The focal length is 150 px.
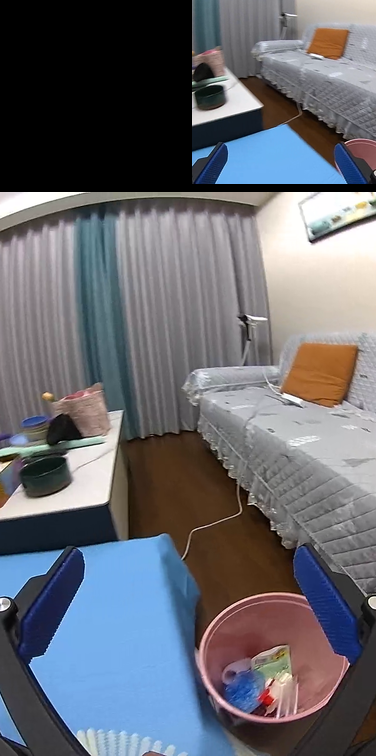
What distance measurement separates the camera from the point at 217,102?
1.700 ft

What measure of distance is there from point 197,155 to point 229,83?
48.3cm

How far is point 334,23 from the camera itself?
158.9 centimetres

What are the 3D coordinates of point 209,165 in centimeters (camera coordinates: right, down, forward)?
(-4.7, 4.5, 7.5)

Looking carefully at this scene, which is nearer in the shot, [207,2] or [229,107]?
[229,107]

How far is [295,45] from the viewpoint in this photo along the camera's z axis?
2.027 meters

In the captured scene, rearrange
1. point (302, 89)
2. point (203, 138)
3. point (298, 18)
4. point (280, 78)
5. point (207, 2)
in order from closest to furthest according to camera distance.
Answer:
point (203, 138)
point (302, 89)
point (280, 78)
point (207, 2)
point (298, 18)

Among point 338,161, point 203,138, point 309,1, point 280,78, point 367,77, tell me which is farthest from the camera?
point 309,1

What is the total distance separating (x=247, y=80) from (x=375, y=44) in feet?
6.006

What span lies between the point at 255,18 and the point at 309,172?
2.329 meters

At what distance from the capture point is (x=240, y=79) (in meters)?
2.331

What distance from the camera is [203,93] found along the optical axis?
565 millimetres

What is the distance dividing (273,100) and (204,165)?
4.899 feet

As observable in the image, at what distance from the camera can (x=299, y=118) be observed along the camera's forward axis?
122.1 centimetres

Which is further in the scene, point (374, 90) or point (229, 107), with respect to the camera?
point (374, 90)

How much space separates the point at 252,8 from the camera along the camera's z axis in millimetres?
2053

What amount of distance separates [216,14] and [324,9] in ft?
5.113

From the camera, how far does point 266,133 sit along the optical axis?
1.772ft

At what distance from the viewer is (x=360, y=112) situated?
728 millimetres

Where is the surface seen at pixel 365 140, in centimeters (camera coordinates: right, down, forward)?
(33.9, 19.2, 51.5)

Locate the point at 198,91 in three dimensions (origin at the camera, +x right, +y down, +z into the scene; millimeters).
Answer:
(-360, -8, 549)

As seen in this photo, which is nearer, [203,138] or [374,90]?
[203,138]

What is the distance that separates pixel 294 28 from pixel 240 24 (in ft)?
3.119
